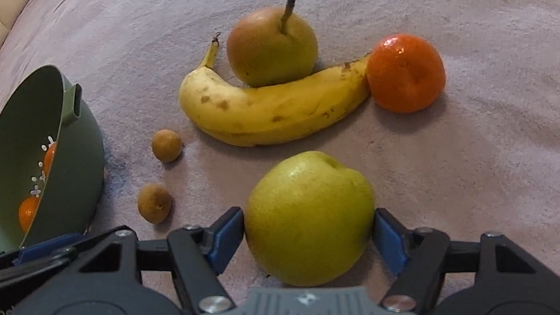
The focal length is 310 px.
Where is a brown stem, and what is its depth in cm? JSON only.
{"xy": [287, 14], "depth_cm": 16.7}
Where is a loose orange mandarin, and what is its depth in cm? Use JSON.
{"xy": [407, 74], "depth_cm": 16.2}
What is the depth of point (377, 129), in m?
0.19
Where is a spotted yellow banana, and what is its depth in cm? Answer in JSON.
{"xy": [271, 105], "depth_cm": 18.5}
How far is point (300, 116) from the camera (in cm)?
18.2
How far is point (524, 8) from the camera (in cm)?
19.3
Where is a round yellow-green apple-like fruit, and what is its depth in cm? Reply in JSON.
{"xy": [310, 220], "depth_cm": 11.3}
